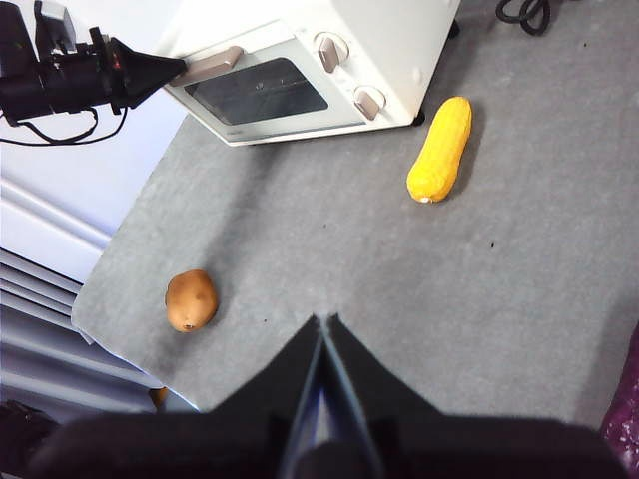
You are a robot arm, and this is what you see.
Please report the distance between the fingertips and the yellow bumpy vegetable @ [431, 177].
It measures 13.3 in.
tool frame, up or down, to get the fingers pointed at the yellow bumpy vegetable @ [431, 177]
Go down.
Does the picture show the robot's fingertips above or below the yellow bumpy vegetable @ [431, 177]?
The robot's fingertips appear below the yellow bumpy vegetable @ [431, 177] in the picture.
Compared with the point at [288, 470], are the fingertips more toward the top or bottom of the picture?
The fingertips are nearer the top of the picture than the point at [288, 470].
